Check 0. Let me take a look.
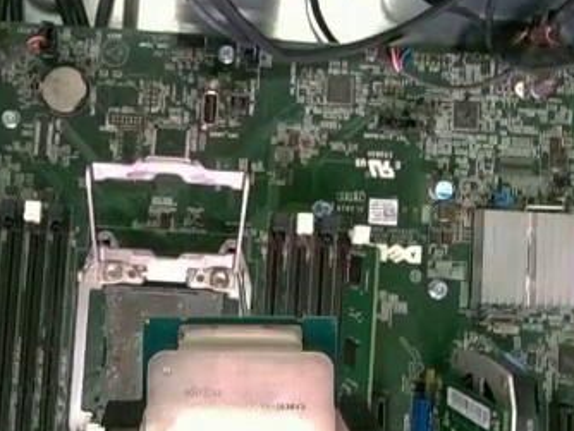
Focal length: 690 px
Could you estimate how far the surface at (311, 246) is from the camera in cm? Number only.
30.2
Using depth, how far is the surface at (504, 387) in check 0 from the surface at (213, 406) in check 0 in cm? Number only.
13.6
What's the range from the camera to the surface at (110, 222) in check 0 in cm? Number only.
29.6
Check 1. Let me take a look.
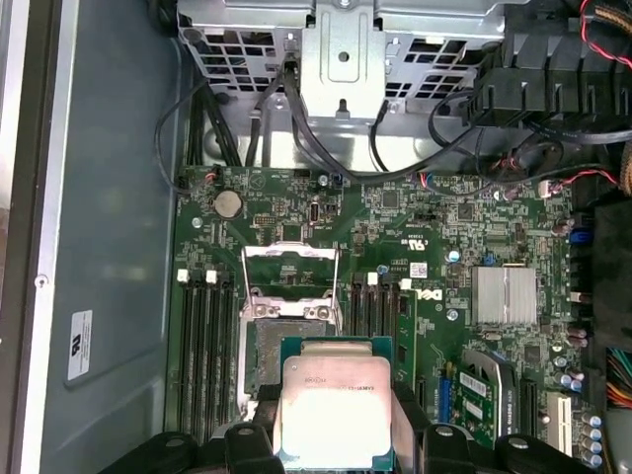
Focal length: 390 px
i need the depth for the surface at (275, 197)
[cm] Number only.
29.9
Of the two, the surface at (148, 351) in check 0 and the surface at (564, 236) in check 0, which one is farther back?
surface at (564, 236) in check 0
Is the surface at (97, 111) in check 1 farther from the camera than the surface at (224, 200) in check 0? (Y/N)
N
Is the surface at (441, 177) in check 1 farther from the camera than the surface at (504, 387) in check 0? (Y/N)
Y
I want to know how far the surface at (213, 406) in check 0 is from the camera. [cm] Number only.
15.5
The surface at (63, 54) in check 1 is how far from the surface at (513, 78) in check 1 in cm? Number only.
23.1
